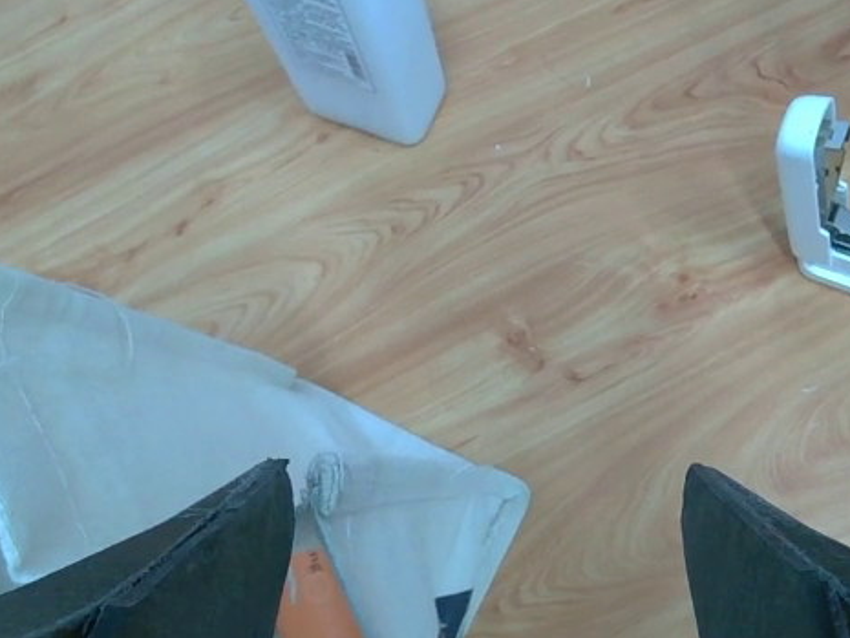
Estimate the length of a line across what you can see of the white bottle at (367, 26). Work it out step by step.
True size ≈ 8.0 cm
Edge pixels: (275, 50), (427, 11)
Apparent size = √((427 - 275)² + (50 - 11)²) = 157 px
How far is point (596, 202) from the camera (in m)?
0.431
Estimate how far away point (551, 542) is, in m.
0.392
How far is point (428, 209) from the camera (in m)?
0.440
